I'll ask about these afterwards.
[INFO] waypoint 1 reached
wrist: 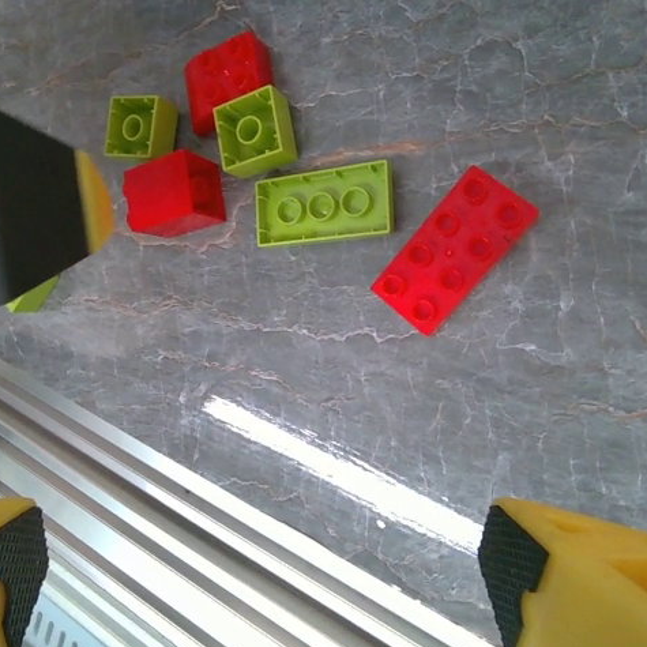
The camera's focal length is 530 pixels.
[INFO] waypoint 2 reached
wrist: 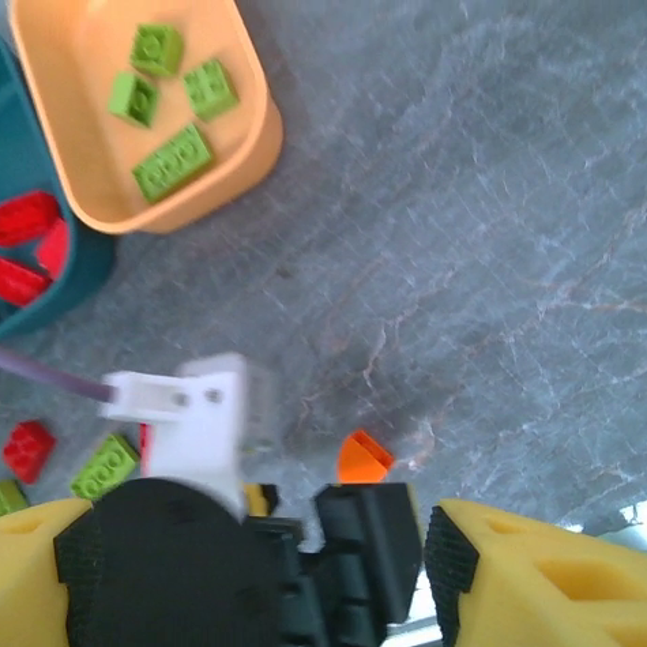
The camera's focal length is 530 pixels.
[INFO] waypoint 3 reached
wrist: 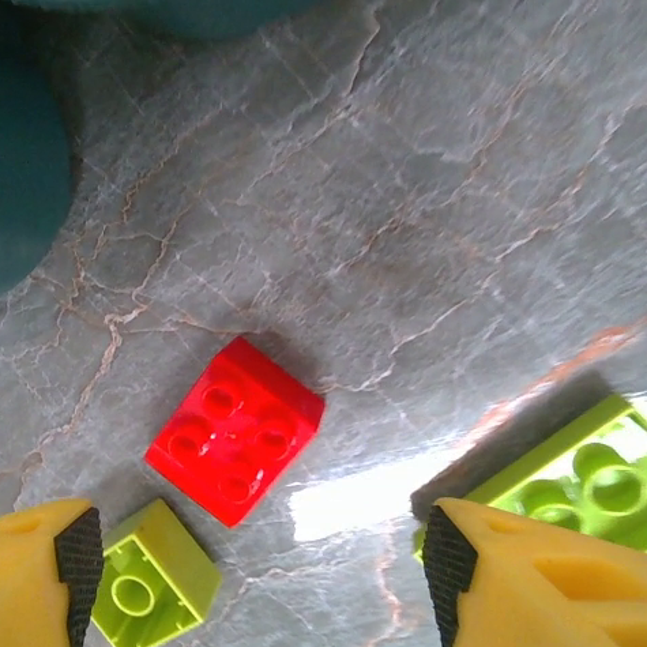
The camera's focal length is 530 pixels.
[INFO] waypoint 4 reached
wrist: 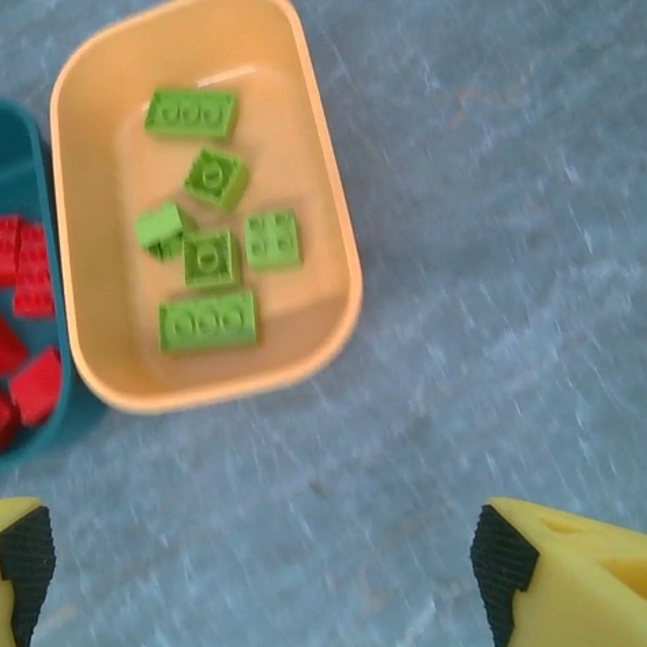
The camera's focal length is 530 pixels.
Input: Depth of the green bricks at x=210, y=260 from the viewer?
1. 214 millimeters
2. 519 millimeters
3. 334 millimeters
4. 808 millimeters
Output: 3. 334 millimeters
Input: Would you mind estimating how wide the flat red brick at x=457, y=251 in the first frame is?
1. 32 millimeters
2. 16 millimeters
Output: 1. 32 millimeters
